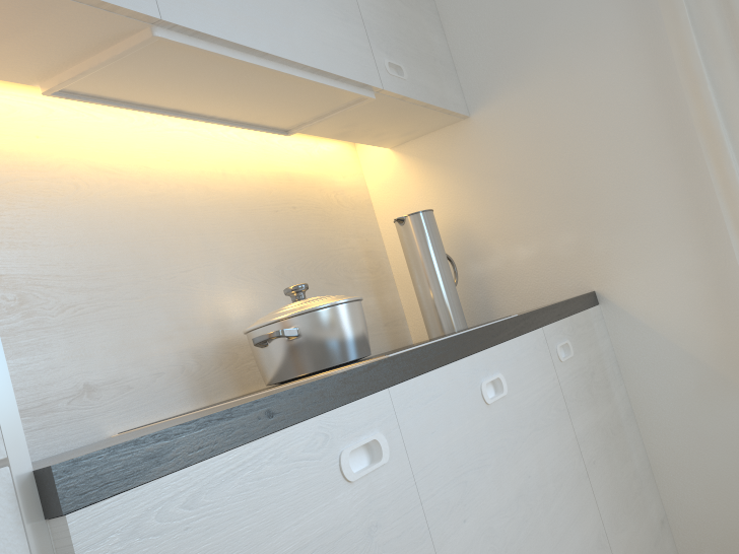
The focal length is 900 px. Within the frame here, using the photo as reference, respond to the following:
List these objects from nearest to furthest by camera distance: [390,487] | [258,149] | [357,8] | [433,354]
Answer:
[390,487] → [433,354] → [357,8] → [258,149]

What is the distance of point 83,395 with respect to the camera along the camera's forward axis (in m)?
1.57

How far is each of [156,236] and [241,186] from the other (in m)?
0.38

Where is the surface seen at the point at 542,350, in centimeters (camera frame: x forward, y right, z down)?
(193, 37, 16)

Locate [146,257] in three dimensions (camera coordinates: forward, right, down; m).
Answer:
(1.82, -0.44, -0.04)

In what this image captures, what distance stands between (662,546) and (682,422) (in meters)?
0.33

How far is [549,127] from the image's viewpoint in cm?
255

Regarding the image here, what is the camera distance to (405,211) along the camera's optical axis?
9.07 ft

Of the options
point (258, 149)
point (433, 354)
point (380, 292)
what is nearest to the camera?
point (433, 354)

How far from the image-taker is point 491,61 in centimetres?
261

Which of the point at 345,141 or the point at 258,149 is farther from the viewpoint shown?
the point at 345,141

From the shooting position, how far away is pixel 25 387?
148 cm

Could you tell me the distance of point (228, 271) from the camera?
6.72 ft

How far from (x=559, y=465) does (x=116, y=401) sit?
87 cm

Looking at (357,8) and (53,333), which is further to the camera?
(357,8)

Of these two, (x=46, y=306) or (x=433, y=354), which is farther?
(x=46, y=306)

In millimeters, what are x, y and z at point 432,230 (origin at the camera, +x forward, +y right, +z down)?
(2521, 179, -130)

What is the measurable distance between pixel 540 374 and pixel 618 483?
1.53 feet

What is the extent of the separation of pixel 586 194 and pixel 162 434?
1888 mm

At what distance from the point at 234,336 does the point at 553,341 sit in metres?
0.71

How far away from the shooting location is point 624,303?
2484mm

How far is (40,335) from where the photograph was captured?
1.53 meters

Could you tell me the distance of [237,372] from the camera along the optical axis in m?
1.97
